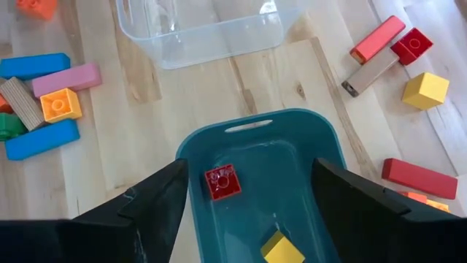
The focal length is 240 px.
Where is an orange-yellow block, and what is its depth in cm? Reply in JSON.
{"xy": [60, 102], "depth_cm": 27.8}
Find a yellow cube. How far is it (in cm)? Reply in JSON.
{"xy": [425, 91], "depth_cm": 27.2}
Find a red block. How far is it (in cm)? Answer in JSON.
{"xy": [407, 174], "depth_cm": 26.7}
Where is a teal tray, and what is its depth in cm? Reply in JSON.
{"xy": [271, 142], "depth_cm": 28.3}
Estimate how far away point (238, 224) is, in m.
0.267
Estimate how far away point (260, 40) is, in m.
0.292
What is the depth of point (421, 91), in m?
0.272
